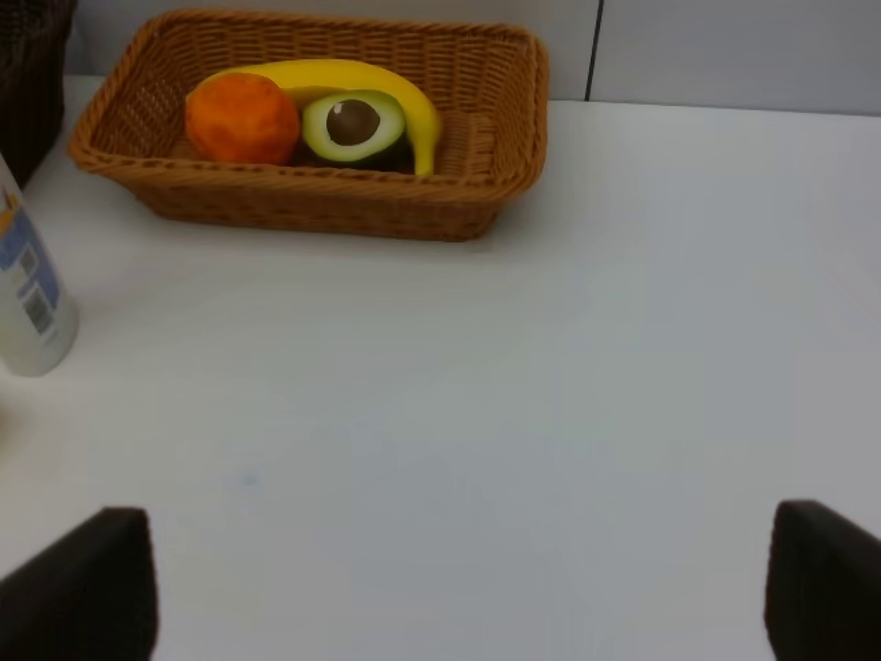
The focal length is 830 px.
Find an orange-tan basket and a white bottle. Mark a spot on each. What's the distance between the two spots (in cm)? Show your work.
Orange-tan basket: at (318, 200), depth ≈ 52.3 cm
White bottle: at (28, 288), depth ≈ 45.0 cm
Offset in the image plane ≈ 15.7 cm
Depth offset = 52.3 − 45.0 = 7.3 cm
Distance = √(offset in the image plane² + depth offset²) = √(15.7² + 7.3²) = 17.3 cm
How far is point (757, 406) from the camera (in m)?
0.47
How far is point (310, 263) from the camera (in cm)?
54.9
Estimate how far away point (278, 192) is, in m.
0.50
